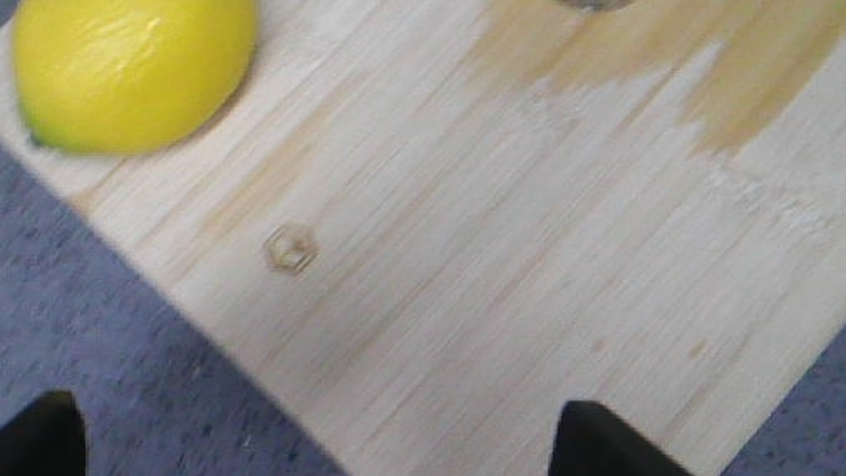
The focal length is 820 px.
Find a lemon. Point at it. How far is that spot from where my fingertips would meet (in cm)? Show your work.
Where the fingertips would meet: at (319, 454), depth ≈ 11.6 cm
Lemon: at (138, 19), depth ≈ 22.9 cm
Ahead = object depth - fingertip depth = 22.9 - 11.6 = 11.3 cm
Right of the fingertips ≈ -5.1 cm
Down from the fingertips ≈ -8.8 cm
Distance = √(ahead² + right² + down²) = √(11.3² + (-5.1)² + (-8.8)²) = 15.2 cm
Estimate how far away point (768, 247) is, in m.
0.26
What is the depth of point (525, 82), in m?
0.28
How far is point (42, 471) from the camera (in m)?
0.10
